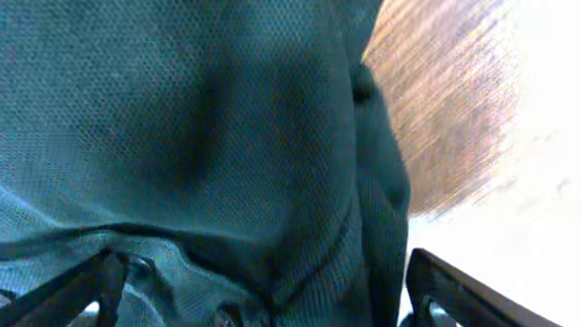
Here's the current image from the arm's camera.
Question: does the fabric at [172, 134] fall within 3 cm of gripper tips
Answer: no

